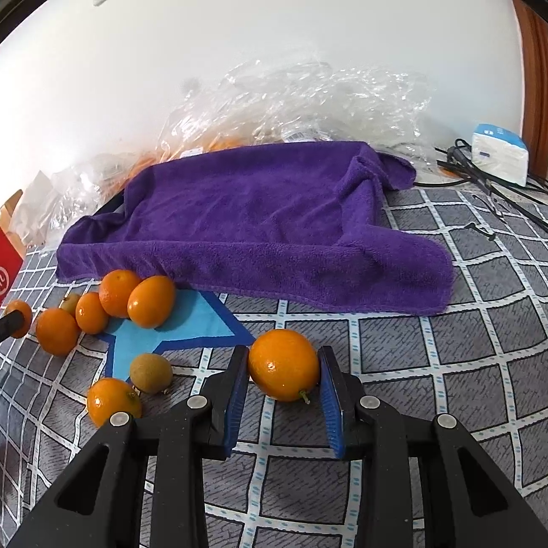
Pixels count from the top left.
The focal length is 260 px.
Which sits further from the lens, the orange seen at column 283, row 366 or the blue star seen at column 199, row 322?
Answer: blue star
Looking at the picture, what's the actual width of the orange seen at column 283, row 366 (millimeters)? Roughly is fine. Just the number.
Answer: 30
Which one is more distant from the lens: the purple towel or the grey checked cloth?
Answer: purple towel
